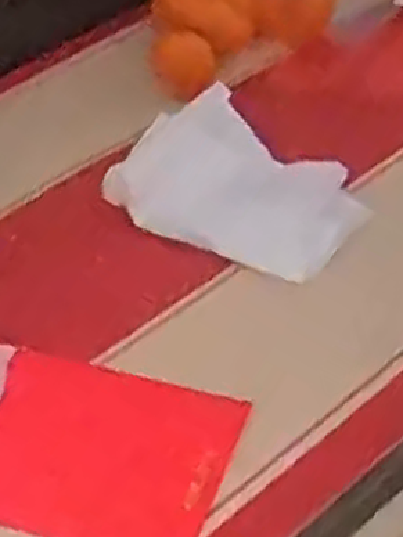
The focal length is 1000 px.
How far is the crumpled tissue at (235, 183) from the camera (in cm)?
42.1
